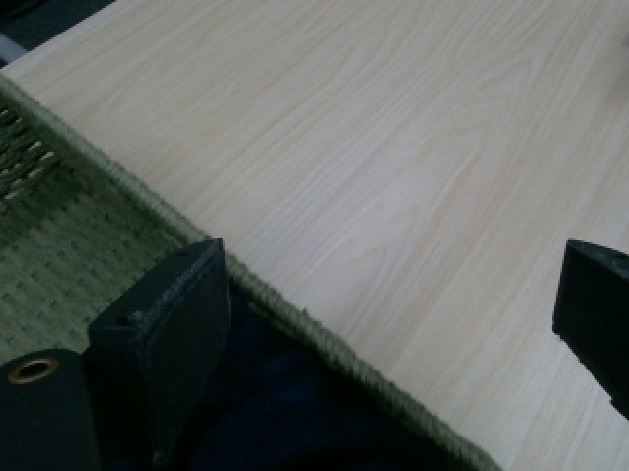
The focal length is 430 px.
What's the range from the camera to the surface at (131, 42)? A rough figure will do. Use a full sentence.
Answer:
Looking through the camera, the surface at (131, 42) is about 16 in away.
Looking at this photo, what's the depth of the dark cloth at (312, 414)? A rough figure will do. Use a full sentence.
Answer:
The distance from the camera to the dark cloth at (312, 414) comes out to 5 in.
How far does the surface at (131, 42) sit from the surface at (430, 284)? A rough figure will do. Use a full sentence.
Answer:
The surface at (430, 284) and the surface at (131, 42) are 14 in apart.
Give the depth of the surface at (420, 379) relative to the camera. A rough figure will do. Tell me briefly.
Answer:
The depth at the surface at (420, 379) is 10 in.
